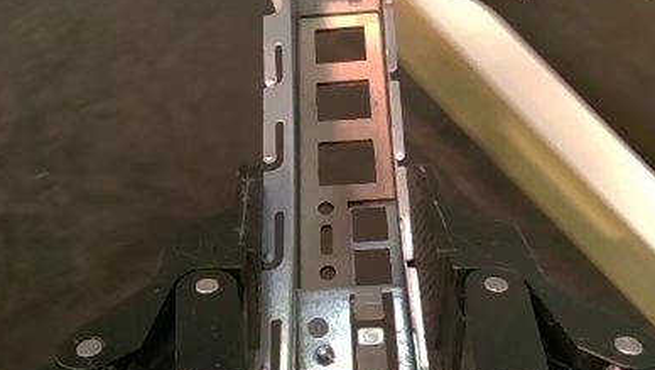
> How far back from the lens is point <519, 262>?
Point <519, 262> is at a depth of 13 centimetres.
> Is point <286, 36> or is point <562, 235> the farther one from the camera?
Of point <286, 36> and point <562, 235>, the one with the larger depth is point <562, 235>.
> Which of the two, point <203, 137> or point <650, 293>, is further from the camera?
As for point <203, 137> and point <650, 293>, the farther away is point <650, 293>.
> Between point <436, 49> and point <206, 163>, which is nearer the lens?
Weighing point <206, 163> against point <436, 49> for camera distance, the nearer is point <206, 163>.
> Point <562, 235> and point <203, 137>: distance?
Point <562, 235> and point <203, 137> are 19 centimetres apart.
